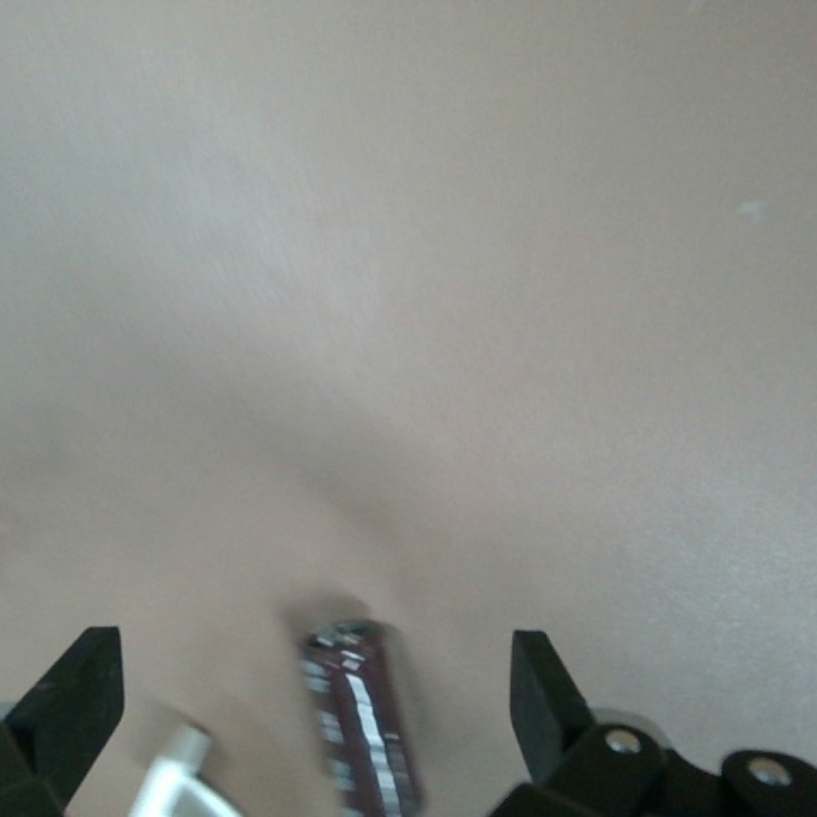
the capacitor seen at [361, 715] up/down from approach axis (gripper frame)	down by 38 millimetres
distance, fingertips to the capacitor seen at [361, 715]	58 millimetres
